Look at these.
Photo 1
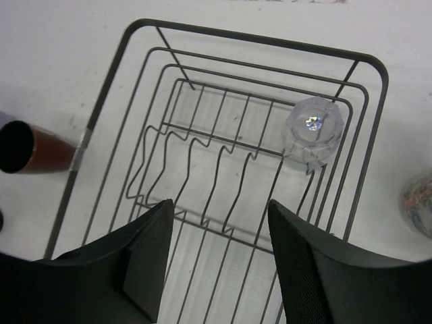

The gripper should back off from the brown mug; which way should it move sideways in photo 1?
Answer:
right
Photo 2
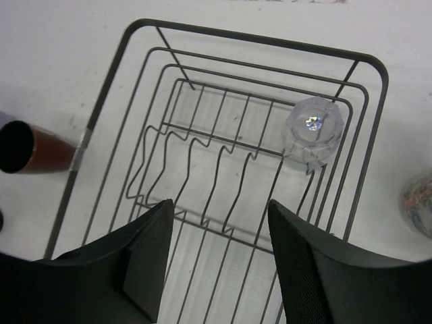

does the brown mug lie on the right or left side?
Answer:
left
